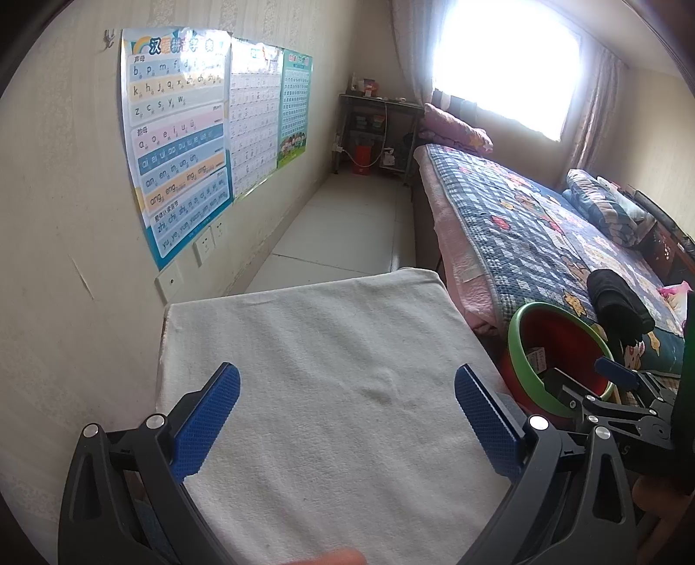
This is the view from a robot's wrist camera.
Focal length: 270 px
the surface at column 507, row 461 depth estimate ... 0.06 meters
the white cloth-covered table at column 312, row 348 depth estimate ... 0.40 meters
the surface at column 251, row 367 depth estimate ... 0.36 meters
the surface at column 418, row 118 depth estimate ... 1.83 meters
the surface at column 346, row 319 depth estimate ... 0.45 meters
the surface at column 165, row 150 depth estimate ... 0.44 meters
